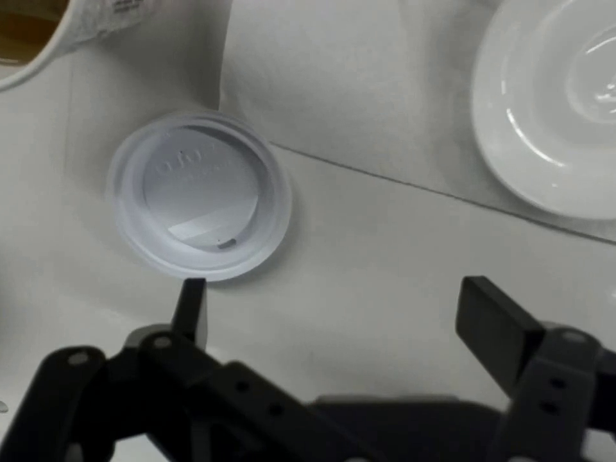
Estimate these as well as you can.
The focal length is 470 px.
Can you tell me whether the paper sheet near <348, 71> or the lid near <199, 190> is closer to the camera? paper sheet
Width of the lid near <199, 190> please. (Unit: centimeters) 9.2
